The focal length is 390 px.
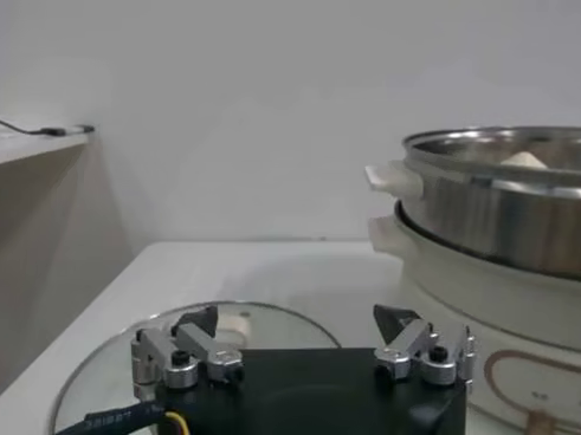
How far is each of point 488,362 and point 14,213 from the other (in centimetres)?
82.9

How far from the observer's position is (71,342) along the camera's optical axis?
44.8cm

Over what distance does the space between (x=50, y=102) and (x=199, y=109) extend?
0.27 metres

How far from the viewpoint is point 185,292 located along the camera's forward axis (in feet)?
1.83

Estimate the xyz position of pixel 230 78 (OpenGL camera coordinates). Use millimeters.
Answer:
(-102, 233, -651)

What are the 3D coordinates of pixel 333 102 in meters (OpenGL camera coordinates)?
(0.071, 0.193, -0.655)

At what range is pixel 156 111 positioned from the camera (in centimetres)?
67.4

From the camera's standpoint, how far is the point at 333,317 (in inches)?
19.31

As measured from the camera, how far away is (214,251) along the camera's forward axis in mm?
696

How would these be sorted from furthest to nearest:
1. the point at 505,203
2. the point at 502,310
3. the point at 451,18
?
1. the point at 451,18
2. the point at 502,310
3. the point at 505,203

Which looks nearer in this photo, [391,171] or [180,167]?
[391,171]

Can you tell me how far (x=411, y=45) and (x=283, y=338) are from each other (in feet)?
1.61

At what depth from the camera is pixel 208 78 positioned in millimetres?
653

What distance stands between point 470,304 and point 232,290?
1.094 ft

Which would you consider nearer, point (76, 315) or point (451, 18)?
point (451, 18)

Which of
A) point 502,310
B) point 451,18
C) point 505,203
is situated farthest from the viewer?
point 451,18

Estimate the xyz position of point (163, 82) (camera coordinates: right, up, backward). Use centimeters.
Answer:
(-21.7, 23.1, -65.7)

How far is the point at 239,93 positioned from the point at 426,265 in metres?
0.45

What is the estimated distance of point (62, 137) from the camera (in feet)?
2.00

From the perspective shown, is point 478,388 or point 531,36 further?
point 531,36

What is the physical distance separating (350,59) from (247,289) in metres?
0.40

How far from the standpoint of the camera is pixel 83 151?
0.70 m

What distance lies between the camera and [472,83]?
0.64 m
